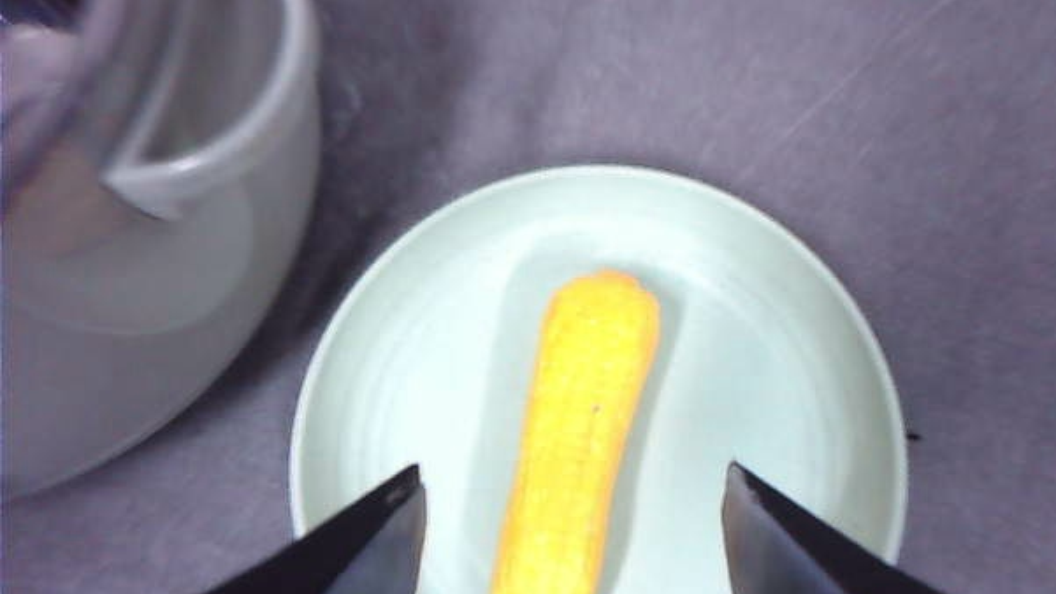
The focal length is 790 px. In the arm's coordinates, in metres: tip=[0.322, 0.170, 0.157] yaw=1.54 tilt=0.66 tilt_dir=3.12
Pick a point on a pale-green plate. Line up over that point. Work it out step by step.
Pale-green plate: at (793, 354)
Where the gripper would land: (574, 522)
Gap right in the image ≈ 0.077 m
Gap up in the image ≈ 0.060 m
Image right, in the arm's axes = (cos(yaw), sin(yaw)) = (cos(1.54), sin(1.54)) = (0.031, 1.000)
Image up, in the arm's axes = (-sin(yaw), cos(yaw)) = (-1.000, 0.031)
Move = gap right × image right + gap up × image up = 0.077 × (0.031, 1.000) + 0.060 × (-1.000, 0.031) = (-0.058, 0.079) m
Goal = tip + move = (0.322, 0.170) + (-0.058, 0.079) = (0.264, 0.249) m
Length of the move = √((-0.058)² + 0.079²) = 0.098 m
Lined up before the move (within 0.02 m)? 0.098 ≥ 0.02, so no
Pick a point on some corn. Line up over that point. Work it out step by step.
Corn: at (573, 466)
Where the gripper would land: (574, 522)
Gap right in the image ≈ -0.001 m
Gap up in the image ≈ 0.017 m
Image right, in the arm's axes = (cos(yaw), sin(yaw)) = (cos(1.54), sin(1.54)) = (0.031, 1.000)
Image up, in the arm's axes = (-sin(yaw), cos(yaw)) = (-1.000, 0.031)
Move = gap right × image right + gap up × image up = -0.001 × (0.031, 1.000) + 0.017 × (-1.000, 0.031) = (-0.017, 0.000) m
Goal = tip + move = (0.322, 0.170) + (-0.017, 0.000) = (0.305, 0.170) m
Length of the move = √((-0.017)² + 0.000²) = 0.017 m
Lined up before the move (within 0.02 m)? 0.017 < 0.02, so yes
